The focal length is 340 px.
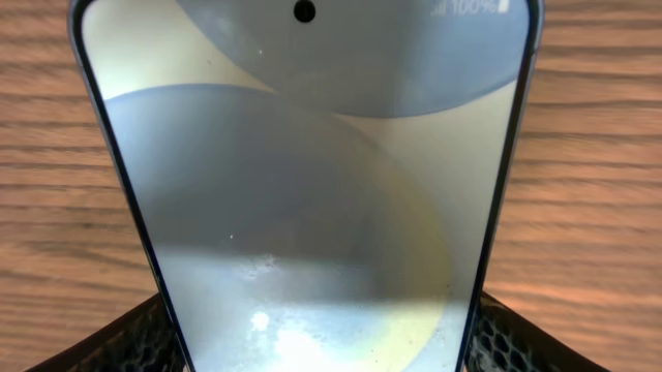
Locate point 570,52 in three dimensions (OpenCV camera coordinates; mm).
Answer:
(73, -41, 101)

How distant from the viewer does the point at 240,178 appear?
0.06 metres

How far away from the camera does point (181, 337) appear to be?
8.1 cm

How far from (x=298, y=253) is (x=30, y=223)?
0.10 meters

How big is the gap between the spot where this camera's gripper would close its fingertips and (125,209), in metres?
0.07

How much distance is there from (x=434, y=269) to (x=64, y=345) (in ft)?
0.49

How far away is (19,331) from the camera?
12.9cm

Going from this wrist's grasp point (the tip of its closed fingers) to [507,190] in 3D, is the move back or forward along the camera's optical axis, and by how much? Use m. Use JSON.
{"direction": "forward", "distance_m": 0.023}

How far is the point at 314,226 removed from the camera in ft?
0.23

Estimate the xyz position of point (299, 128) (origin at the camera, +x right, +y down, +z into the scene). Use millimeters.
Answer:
(-6, -10, 60)

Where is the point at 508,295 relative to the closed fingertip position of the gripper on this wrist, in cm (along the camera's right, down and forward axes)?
(7.4, 1.1, 4.2)

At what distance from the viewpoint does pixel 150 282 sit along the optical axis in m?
0.12

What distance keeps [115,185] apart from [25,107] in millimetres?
32

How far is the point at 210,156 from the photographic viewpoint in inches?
2.46

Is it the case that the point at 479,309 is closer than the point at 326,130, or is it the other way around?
the point at 326,130

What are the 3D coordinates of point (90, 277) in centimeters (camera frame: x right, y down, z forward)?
(-8.8, 3.3, 12.1)

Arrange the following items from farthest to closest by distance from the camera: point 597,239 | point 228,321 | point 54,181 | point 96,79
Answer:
point 597,239 → point 54,181 → point 228,321 → point 96,79

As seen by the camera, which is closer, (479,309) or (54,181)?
(479,309)

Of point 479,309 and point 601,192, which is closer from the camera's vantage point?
point 479,309

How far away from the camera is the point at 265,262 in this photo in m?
0.07

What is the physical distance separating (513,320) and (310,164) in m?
0.06

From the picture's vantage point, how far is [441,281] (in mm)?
75

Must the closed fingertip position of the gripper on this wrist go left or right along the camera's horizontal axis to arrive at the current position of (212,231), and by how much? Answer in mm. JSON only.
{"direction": "left", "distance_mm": 23}

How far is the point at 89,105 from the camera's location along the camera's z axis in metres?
0.10

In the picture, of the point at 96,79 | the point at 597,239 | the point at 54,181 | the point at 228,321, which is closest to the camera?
the point at 96,79

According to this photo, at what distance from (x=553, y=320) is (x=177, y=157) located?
0.16 m
